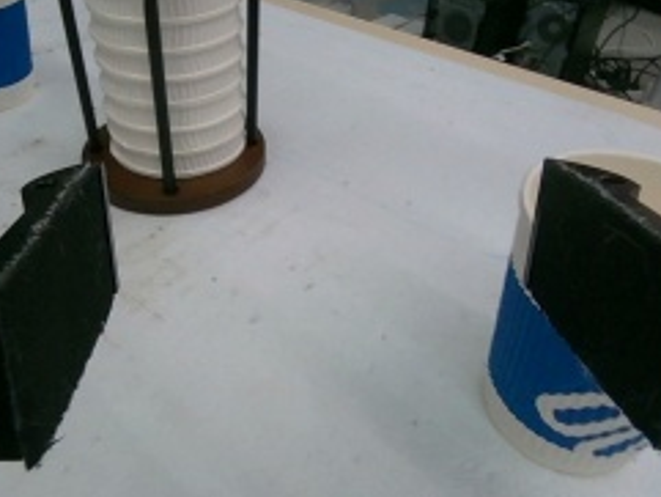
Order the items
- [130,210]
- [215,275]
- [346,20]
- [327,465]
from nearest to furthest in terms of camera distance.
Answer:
[327,465], [215,275], [130,210], [346,20]

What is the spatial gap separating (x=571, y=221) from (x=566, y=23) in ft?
5.758

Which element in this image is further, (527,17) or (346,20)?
(527,17)

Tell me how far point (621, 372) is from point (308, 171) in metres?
0.274

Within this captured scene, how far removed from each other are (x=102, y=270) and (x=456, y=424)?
168 mm

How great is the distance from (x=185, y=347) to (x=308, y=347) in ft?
0.169

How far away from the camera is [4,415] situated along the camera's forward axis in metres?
0.070

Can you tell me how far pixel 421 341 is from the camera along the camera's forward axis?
0.851ft

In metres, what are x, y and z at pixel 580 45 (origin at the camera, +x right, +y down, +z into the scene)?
(0.701, -0.575, 1.732)

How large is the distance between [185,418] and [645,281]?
17.7cm

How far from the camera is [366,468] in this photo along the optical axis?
213 mm

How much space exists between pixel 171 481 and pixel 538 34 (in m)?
1.754

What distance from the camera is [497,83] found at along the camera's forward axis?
0.458m

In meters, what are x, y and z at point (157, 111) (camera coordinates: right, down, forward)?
(-0.082, -0.065, 0.274)

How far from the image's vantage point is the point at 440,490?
8.25 inches

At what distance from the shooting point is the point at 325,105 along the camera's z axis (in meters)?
0.417

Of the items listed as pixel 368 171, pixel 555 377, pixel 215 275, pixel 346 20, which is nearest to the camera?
pixel 555 377

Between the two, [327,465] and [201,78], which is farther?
[201,78]

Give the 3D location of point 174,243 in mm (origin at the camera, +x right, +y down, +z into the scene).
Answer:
(-79, -3, 295)

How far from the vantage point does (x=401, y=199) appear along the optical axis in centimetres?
33.7

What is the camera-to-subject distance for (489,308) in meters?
0.277

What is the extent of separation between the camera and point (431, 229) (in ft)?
1.043

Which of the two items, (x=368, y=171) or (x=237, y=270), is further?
(x=368, y=171)
